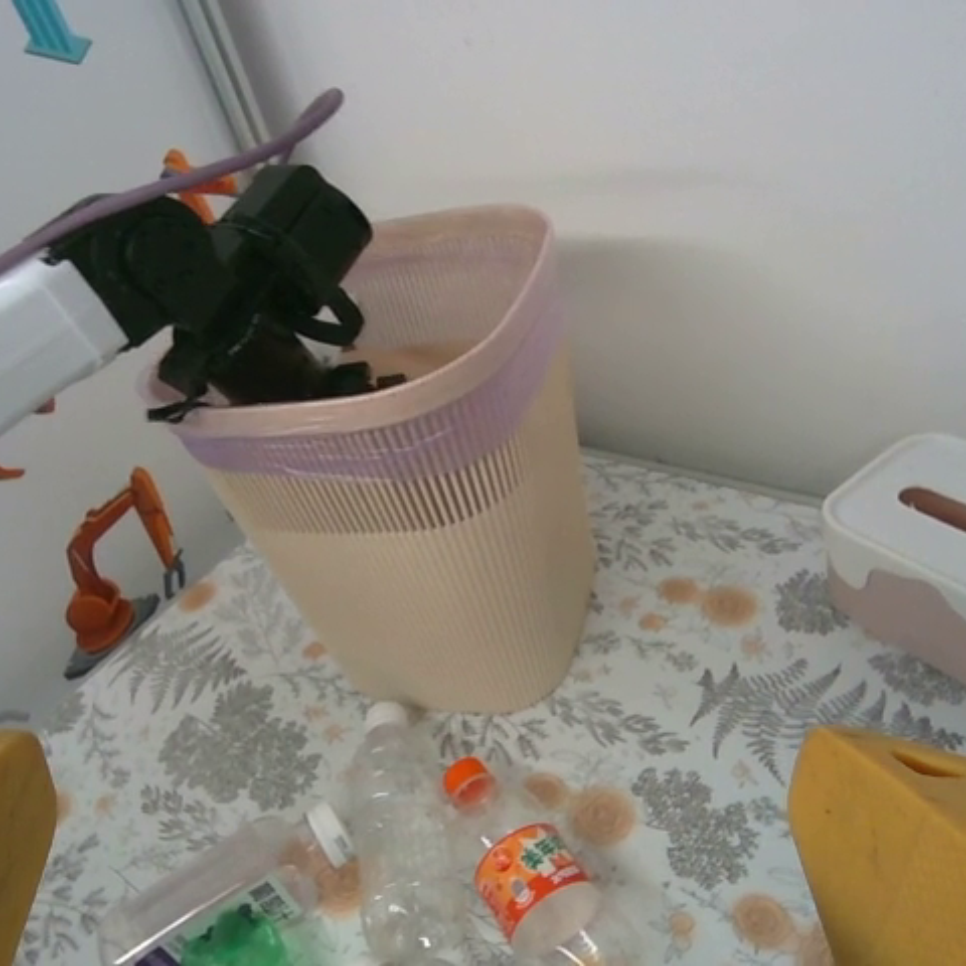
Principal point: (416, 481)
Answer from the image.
Prompt: How far and in which direction is the orange-labelled bottle from the gripper's fingertips? Give it as x, y, z in cm using camera axes x right, y down, z forward.
Response: 6.2, 18.4, 33.2

